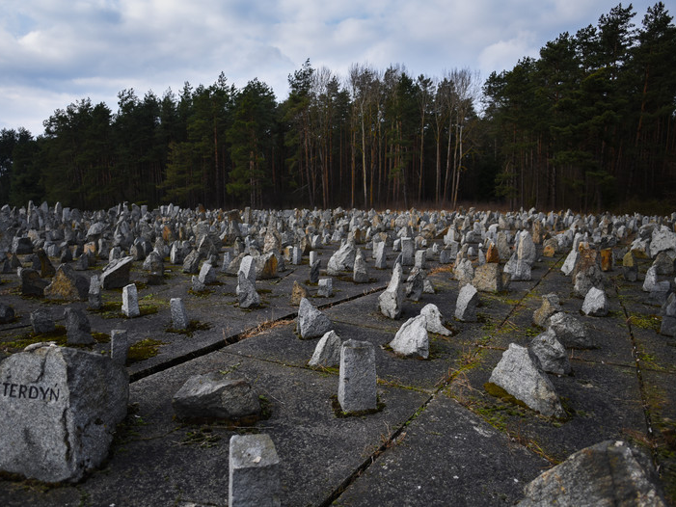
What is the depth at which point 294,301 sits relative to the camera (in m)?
5.07

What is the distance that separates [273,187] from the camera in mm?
40846

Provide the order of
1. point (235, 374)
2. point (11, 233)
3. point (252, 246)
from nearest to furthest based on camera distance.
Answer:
1. point (235, 374)
2. point (252, 246)
3. point (11, 233)

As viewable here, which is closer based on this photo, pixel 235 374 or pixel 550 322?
pixel 235 374

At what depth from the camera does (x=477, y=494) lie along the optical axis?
186 centimetres

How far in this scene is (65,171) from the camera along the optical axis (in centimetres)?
3487

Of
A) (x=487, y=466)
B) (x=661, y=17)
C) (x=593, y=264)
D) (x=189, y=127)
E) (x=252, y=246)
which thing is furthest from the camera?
(x=189, y=127)

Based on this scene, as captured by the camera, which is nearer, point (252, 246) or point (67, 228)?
point (252, 246)

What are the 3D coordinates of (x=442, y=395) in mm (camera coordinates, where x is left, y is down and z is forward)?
(-678, 927, 2787)

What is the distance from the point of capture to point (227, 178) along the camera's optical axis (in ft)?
133

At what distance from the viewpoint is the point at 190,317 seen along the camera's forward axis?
176 inches

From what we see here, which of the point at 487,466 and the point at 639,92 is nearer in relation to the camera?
the point at 487,466

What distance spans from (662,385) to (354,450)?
91.0 inches

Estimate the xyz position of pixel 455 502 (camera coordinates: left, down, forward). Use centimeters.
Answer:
(-50, 106, 182)

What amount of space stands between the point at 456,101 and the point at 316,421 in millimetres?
33449

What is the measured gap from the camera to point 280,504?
170 centimetres

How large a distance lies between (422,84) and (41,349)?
127 ft

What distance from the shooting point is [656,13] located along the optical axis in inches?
1032

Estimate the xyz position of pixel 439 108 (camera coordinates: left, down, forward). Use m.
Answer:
(-8.39, -12.06, 35.48)

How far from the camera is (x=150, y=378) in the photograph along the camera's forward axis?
2964 millimetres

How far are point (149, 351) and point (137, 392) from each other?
73 centimetres

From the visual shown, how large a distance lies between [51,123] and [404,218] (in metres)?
37.9

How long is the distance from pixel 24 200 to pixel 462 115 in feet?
126
